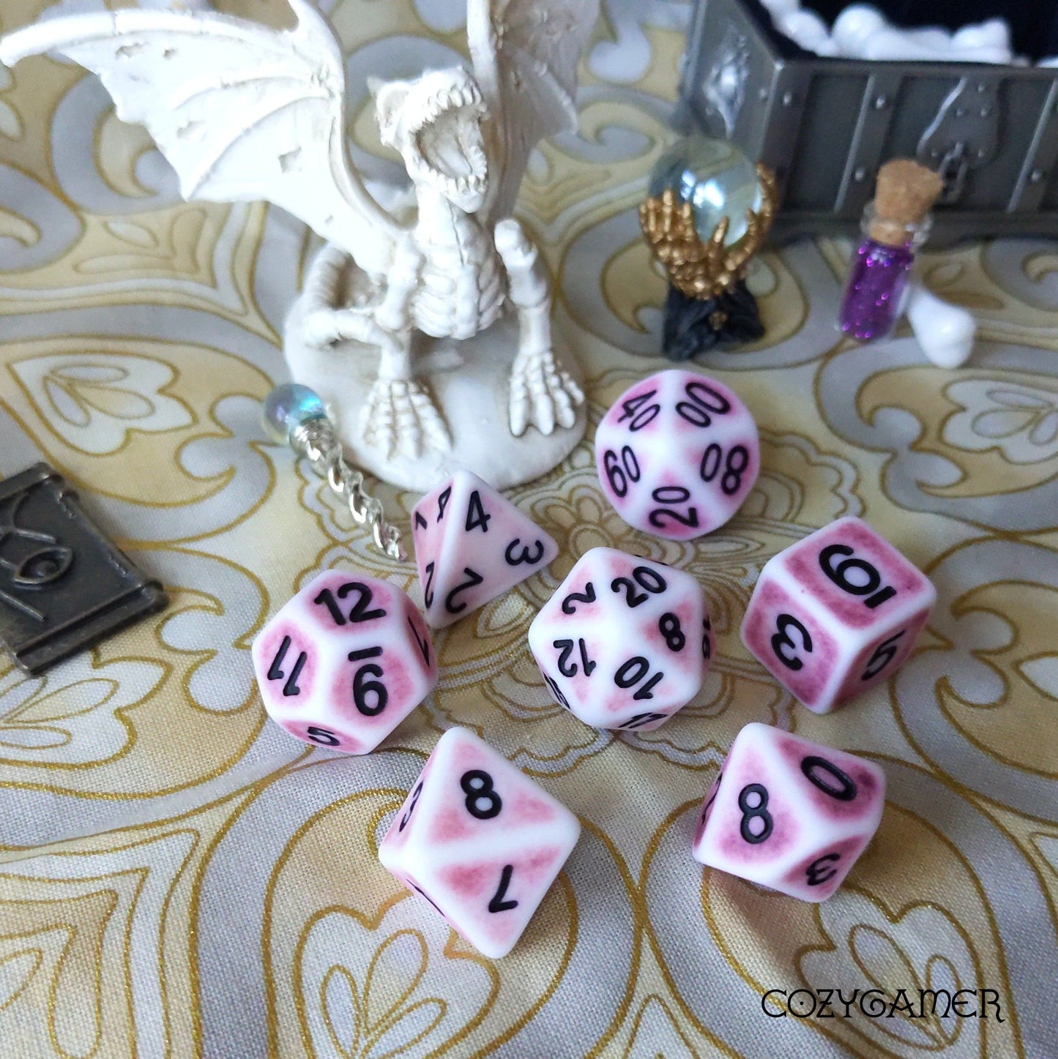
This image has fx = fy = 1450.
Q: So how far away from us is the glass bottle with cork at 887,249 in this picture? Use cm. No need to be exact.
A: 20 cm
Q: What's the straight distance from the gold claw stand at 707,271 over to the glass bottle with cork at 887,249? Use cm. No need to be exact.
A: 3 cm
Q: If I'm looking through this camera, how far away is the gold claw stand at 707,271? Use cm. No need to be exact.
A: 20 cm
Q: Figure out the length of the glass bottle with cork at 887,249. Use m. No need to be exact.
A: 0.03 m
